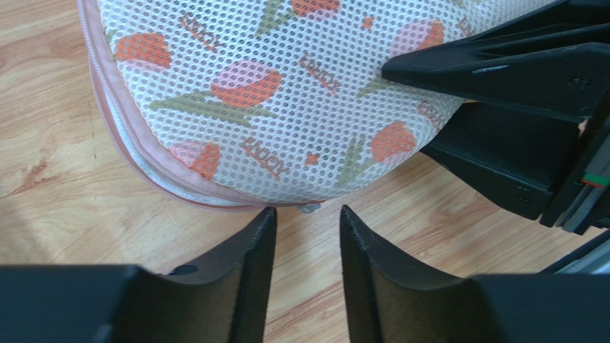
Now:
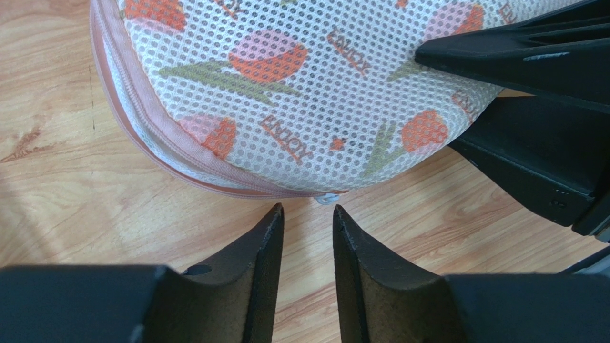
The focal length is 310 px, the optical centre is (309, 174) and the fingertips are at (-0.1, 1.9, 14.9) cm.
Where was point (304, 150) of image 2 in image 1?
[282, 167]
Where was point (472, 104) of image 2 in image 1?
[437, 112]
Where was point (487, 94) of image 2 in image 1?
[451, 102]
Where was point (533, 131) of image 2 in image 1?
[497, 134]
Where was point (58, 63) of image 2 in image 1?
[60, 100]
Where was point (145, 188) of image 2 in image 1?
[144, 210]
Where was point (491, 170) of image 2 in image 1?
[461, 172]
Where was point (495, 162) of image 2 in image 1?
[463, 165]
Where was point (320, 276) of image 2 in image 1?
[314, 282]
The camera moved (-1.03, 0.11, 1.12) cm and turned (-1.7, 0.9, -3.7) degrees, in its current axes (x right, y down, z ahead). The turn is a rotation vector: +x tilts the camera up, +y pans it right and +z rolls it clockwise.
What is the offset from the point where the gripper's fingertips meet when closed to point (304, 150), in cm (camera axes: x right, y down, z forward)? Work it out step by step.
Match in image 1: (282, 167)
Lens distortion: small
With the camera's turn undone = (282, 167) rotated by (1.7, -0.9, 3.7) degrees = (278, 156)
Parallax in x = 278 - 304 = -26 px
Pixels from centre = 278 - 309 = -31 px
Depth = (focal length × move right - pixels from centre × move ahead) / parallax = (310 × (-1.03) - (-31) × 1.12) / (-26) = (-319.3 - (-34.72)) / (-26) = -284.58 / (-26) = 10.9 cm
Right of the camera = (x - centre x) × depth / focal length = (304 - 309) × 10.9 / 310 = -0.2 cm
Down from the camera = (y - centre y) × depth / focal length = (150 - 174) × 10.9 / 310 = -0.8 cm
Offset = (right, down, depth) - fingertips = (-0.2, -0.8, 10.9) - (-0.1, 1.9, 14.9) = (-0.1, -2.7, -4.0) cm
Between the fingers? no
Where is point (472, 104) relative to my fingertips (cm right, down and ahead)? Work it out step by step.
Match in image 1: (437, 112)
Lens distortion: small
With the camera's turn undone = (437, 112) rotated by (1.7, -0.9, 3.7) degrees = (436, 111)
Parallax in x = 436 - 472 = -36 px
Pixels from centre = 436 - 309 = 127 px
Depth = (focal length × move right - pixels from centre × move ahead) / parallax = (310 × (-1.03) - 127 × 1.12) / (-36) = (-319.3 - 142.24) / (-36) = -461.54 / (-36) = 12.8 cm
Right of the camera = (x - centre x) × depth / focal length = (472 - 309) × 12.8 / 310 = 6.7 cm
Down from the camera = (y - centre y) × depth / focal length = (104 - 174) × 12.8 / 310 = -2.9 cm
Offset = (right, down, depth) - fingertips = (6.7, -2.9, 12.8) - (-0.1, 1.9, 14.9) = (6.8, -4.8, -2.1) cm
Between the fingers? no
